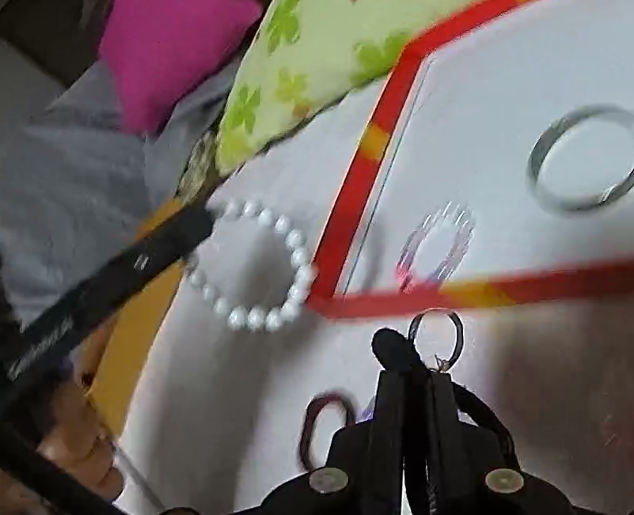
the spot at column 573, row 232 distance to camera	8 inches
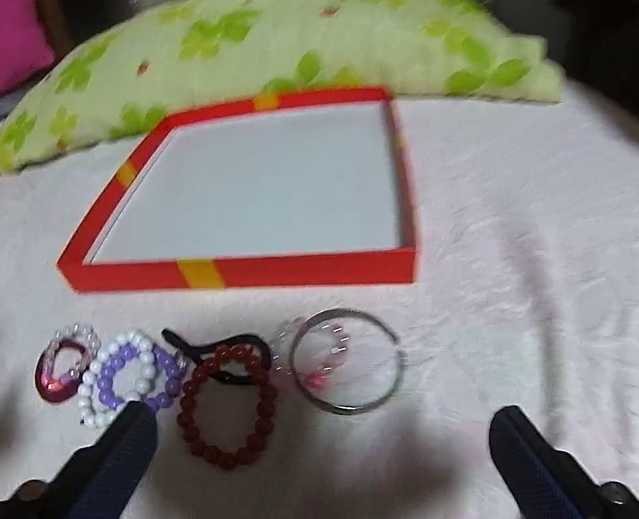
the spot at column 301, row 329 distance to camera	10 inches
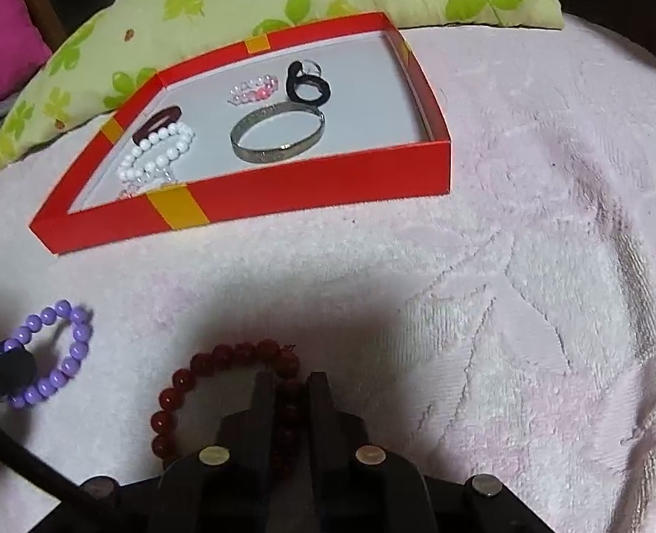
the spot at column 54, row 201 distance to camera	9 inches
